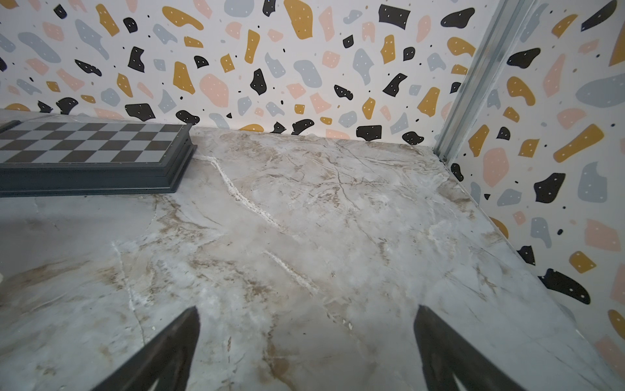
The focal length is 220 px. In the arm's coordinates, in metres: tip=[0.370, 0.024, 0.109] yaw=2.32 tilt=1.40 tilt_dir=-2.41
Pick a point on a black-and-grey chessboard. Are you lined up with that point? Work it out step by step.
Black-and-grey chessboard: at (57, 158)
Spot straight below the gripper: (293, 390)
Error right in the image ≈ -0.294 m
Error up in the image ≈ 0.196 m
Image right, in the arm's axes = (cos(yaw), sin(yaw)) = (cos(2.32), sin(2.32)) = (-0.681, 0.732)
Image up, in the arm's axes = (-sin(yaw), cos(yaw)) = (-0.732, -0.681)
Move = error right · image right + error up · image up = -0.294 · (-0.681, 0.732) + 0.196 · (-0.732, -0.681) = (0.057, -0.349) m
Goal = tip + move = (0.370, 0.024) + (0.057, -0.349) = (0.427, -0.325) m
Length of the move = √(0.057² + (-0.349)²) = 0.354 m
Lined up (within 0.02 m)? 0.354 ≥ 0.02, so no
